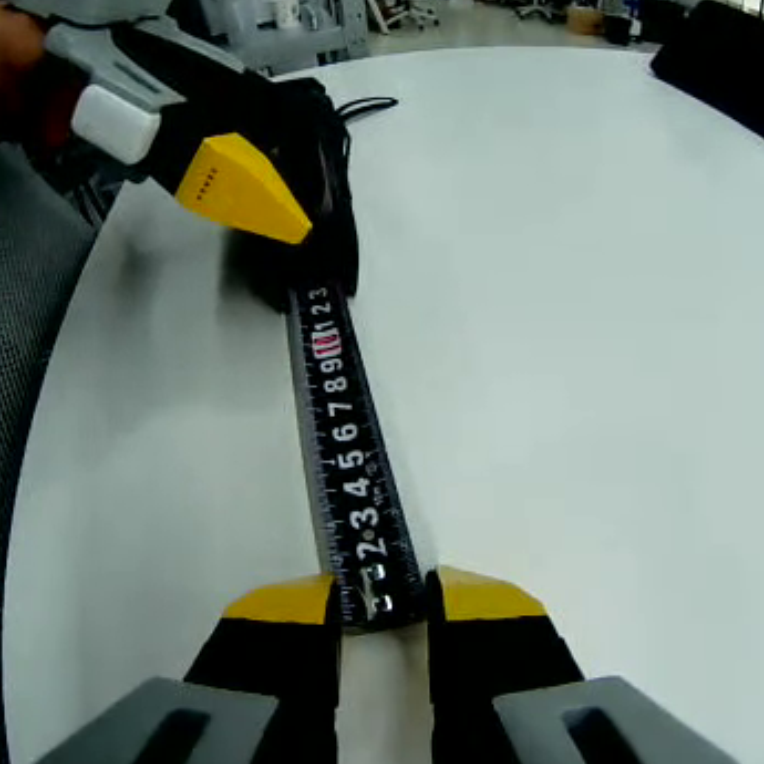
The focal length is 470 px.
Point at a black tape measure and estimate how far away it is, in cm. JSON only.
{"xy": [364, 539], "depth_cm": 12.0}
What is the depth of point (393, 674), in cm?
10.8
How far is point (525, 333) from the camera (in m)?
0.183
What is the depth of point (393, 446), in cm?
15.7
